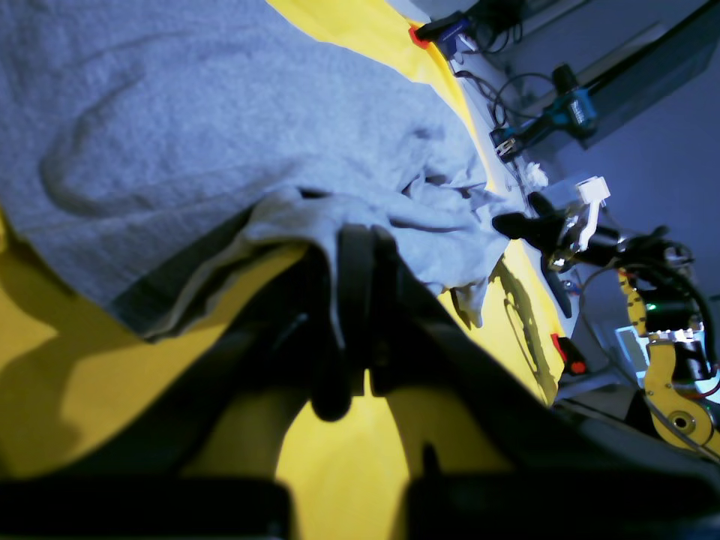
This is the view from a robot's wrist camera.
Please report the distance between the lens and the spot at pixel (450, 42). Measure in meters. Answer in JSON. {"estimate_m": 0.765}
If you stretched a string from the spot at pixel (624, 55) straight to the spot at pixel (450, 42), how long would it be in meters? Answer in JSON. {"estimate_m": 0.659}
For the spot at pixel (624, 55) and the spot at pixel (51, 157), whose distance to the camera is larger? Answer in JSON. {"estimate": "spot at pixel (624, 55)"}
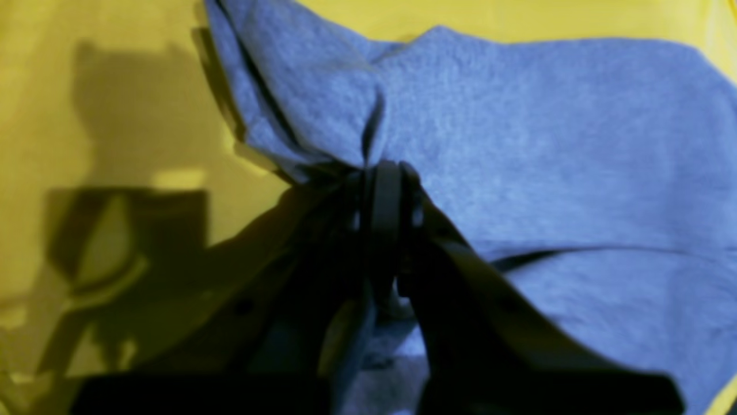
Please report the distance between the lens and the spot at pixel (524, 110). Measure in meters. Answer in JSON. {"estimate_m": 0.177}
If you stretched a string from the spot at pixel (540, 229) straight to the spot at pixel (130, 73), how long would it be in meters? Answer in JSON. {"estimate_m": 0.196}
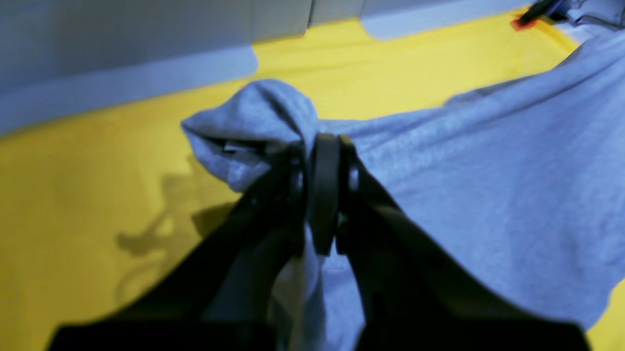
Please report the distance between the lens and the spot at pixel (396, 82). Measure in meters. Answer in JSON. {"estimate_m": 0.452}
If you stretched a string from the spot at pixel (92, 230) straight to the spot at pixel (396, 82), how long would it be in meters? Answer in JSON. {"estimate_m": 0.458}
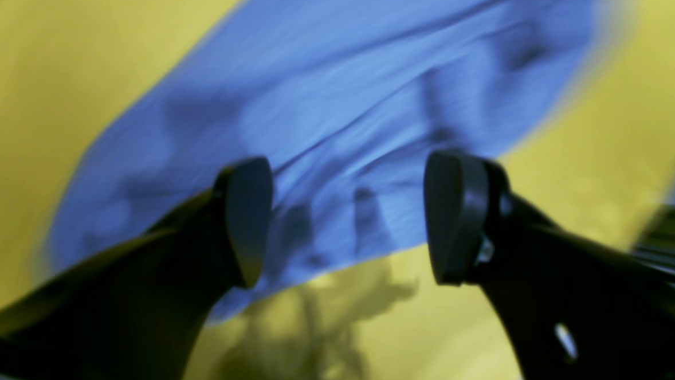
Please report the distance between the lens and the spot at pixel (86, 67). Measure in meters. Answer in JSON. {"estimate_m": 0.222}
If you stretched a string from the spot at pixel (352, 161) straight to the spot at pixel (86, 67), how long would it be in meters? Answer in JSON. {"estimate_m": 0.195}
